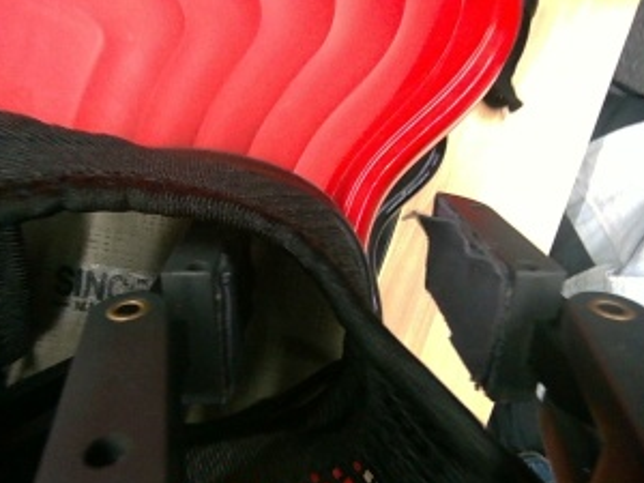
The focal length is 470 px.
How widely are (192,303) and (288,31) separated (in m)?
0.118

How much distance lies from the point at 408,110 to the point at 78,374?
0.145 meters

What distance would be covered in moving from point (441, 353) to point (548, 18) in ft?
1.154

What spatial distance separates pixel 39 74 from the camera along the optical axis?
0.138 metres

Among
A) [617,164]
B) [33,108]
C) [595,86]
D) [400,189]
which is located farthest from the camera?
[617,164]

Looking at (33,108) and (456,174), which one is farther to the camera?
(456,174)

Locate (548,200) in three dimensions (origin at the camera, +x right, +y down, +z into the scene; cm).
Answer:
(22.3, -4.0, 46.5)

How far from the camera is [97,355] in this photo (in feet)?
0.210

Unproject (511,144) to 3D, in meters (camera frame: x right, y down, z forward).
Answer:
(0.189, -0.097, 0.470)

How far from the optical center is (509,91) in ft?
1.454

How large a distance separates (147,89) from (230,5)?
0.040 metres

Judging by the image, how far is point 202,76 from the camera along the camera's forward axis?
0.155 m

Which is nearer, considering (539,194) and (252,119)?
(252,119)

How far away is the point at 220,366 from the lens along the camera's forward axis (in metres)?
0.084

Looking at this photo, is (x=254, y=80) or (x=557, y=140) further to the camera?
(x=557, y=140)

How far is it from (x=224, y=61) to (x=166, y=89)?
0.071 feet

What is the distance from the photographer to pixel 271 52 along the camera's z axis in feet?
0.529

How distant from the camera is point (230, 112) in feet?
0.524

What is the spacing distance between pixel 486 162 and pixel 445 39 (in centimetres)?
32.1

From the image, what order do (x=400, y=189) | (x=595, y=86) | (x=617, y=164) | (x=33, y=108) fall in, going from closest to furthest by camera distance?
(x=33, y=108) → (x=400, y=189) → (x=595, y=86) → (x=617, y=164)

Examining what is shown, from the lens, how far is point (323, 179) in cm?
17.2

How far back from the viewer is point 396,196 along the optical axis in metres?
0.374

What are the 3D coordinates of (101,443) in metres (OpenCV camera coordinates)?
(-0.025, 0.023, 0.052)
